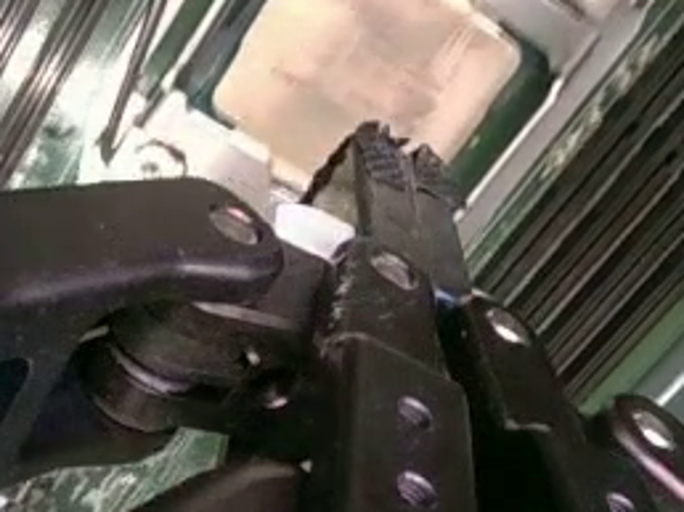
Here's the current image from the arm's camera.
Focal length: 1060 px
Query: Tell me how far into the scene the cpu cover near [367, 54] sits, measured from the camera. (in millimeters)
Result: 181
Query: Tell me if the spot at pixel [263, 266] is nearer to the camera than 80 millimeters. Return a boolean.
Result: false
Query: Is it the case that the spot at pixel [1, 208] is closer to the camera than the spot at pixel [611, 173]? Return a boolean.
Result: true
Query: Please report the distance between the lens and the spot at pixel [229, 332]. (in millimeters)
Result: 109
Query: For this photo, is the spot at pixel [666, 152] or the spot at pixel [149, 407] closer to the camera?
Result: spot at pixel [149, 407]
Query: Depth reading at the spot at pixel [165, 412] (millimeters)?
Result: 108
